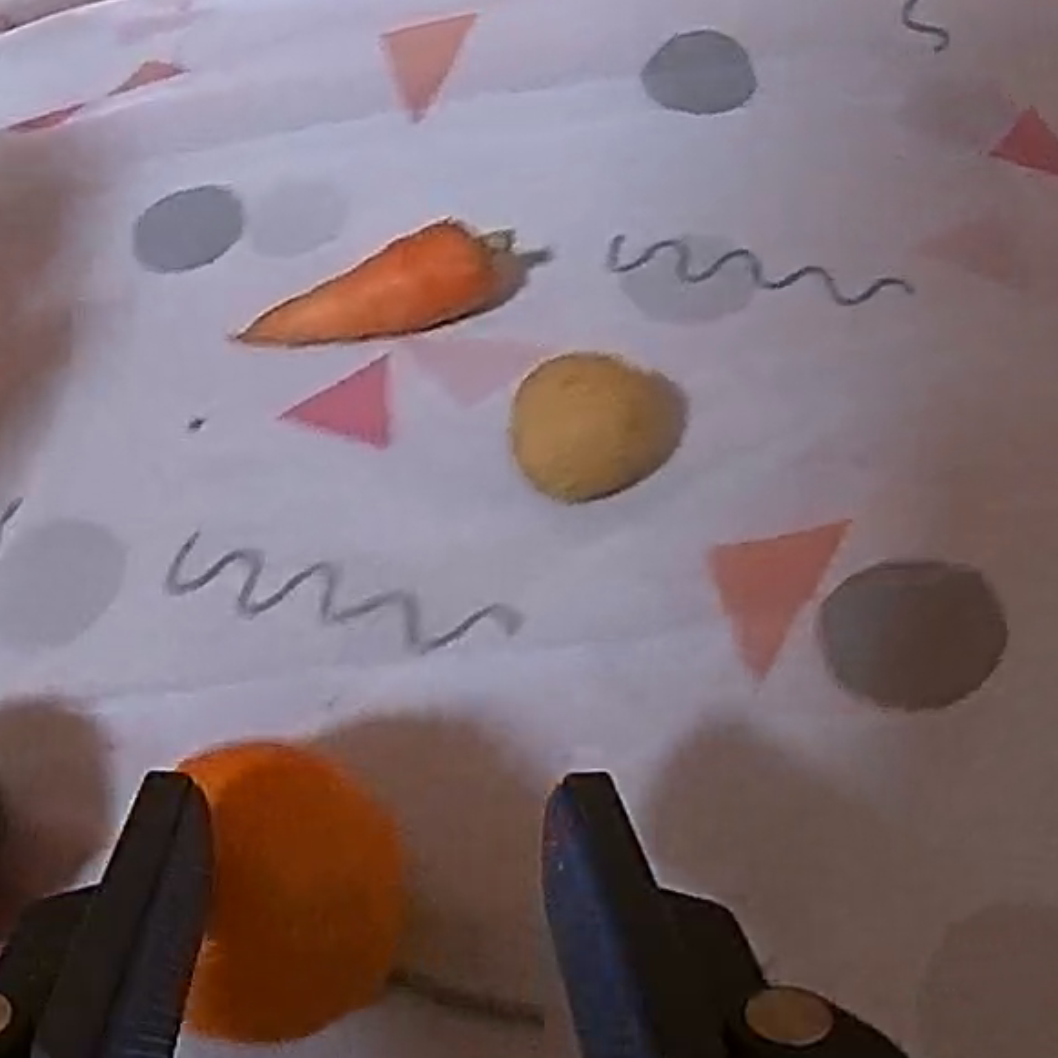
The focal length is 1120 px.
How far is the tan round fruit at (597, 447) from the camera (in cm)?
19.4
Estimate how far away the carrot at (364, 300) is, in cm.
24.9
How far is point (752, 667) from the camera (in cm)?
16.6
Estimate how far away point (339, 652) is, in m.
0.189
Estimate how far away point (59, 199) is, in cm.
30.6
